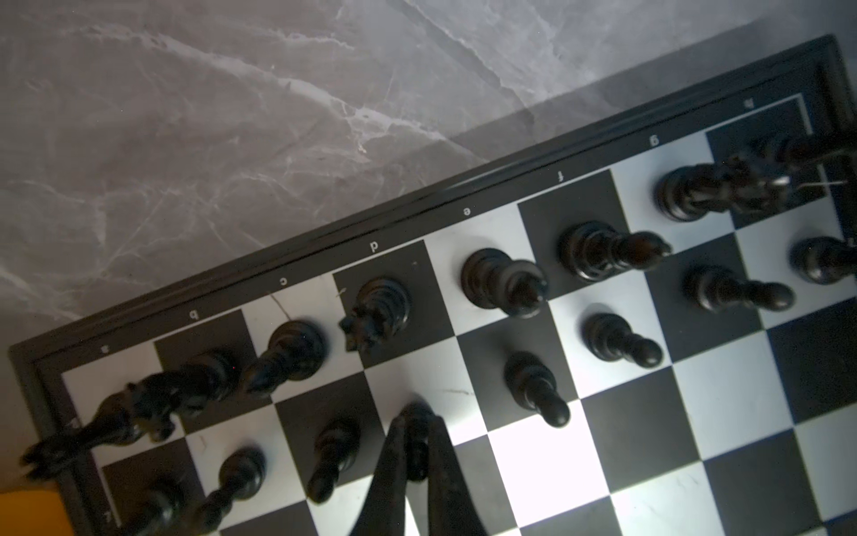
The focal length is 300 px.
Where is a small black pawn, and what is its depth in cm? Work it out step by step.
Pixel: (531, 380)
Edge pixels: (515, 353), (555, 427)
Span in pixels = sqrt((555 - 515)^2 + (427 - 353)^2) = 84 px
Real span ≈ 2.7 cm
Depth = focal length * real span / span in pixels = 300 * 2.7 / 84 = 9.6 cm
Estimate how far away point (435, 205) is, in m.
0.11
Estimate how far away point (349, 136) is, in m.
0.13
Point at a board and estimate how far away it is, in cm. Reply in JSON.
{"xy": [706, 443], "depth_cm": 11.0}
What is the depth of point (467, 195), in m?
0.11
